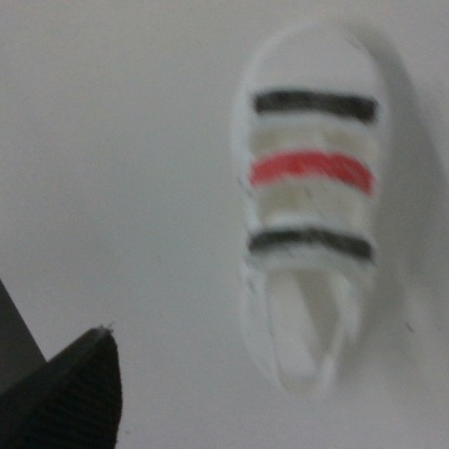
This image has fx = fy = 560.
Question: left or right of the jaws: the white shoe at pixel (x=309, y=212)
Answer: right

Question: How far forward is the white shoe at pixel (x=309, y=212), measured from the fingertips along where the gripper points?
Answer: 8.6 centimetres

